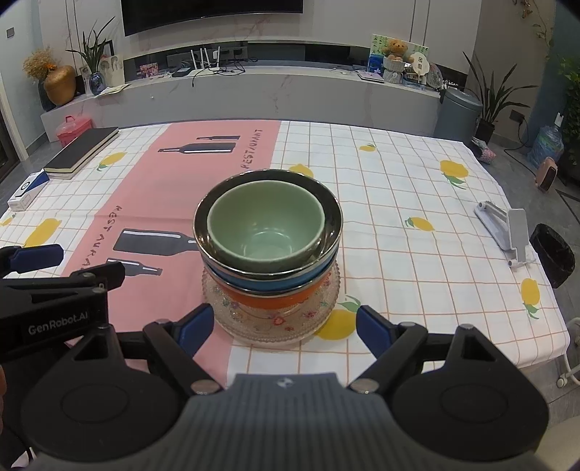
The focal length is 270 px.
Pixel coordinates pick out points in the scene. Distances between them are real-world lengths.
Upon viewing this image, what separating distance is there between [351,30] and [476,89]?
101.9cm

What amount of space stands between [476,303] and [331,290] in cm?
21.8

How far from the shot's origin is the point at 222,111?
62.16 inches

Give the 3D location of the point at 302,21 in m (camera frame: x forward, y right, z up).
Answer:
(1.302, 0.108, 1.417)

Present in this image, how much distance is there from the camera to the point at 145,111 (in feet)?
5.131

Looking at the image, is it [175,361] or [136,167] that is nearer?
[175,361]

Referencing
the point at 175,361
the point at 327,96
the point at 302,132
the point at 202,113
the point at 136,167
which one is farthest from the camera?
the point at 202,113

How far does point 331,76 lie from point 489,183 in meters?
1.252

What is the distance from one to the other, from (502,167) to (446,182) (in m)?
1.601

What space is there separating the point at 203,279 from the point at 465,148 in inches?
30.43

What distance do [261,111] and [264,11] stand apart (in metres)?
0.684

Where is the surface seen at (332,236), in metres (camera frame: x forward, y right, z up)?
(0.218, 0.038, 0.006)

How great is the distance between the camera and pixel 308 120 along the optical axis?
5.261 feet

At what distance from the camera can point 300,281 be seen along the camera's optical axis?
0.210 metres

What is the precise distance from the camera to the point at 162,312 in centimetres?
29.4

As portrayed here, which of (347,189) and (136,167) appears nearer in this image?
(347,189)

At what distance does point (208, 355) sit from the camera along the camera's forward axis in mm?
263

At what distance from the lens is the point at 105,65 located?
4.683 feet

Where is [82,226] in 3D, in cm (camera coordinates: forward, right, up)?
(39.0, -36.8, 3.2)

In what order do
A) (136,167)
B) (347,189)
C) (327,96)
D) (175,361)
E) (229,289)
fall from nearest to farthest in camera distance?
(175,361)
(229,289)
(347,189)
(136,167)
(327,96)

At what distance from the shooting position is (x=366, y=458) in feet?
0.113

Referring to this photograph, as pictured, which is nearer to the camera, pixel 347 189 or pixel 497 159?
pixel 347 189

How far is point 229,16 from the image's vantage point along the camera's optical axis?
127.6 cm
